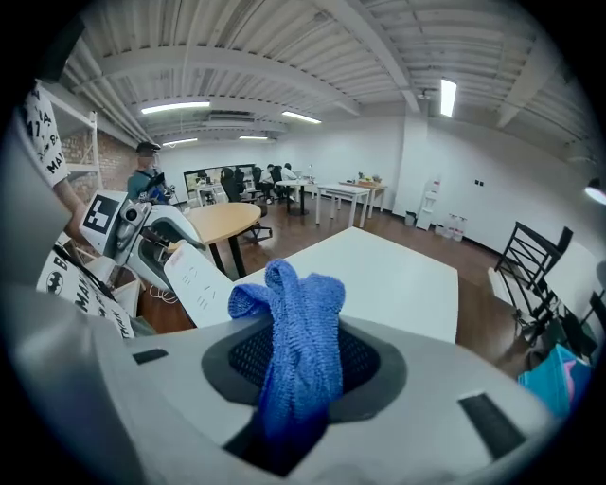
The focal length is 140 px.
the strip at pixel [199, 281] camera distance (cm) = 13.0
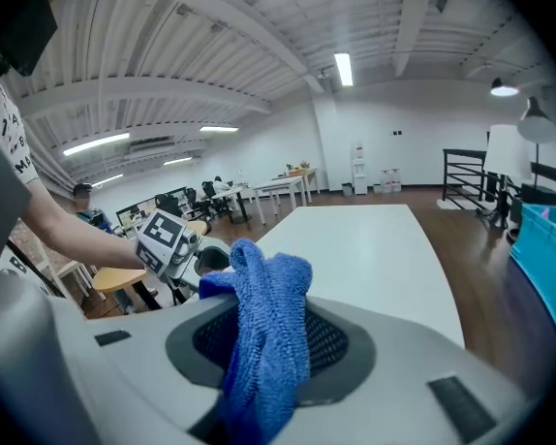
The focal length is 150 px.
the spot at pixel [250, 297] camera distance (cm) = 8.0
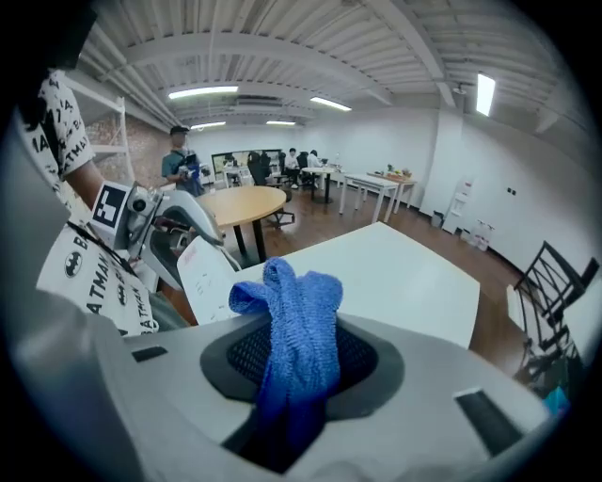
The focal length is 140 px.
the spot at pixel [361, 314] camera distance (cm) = 31.4
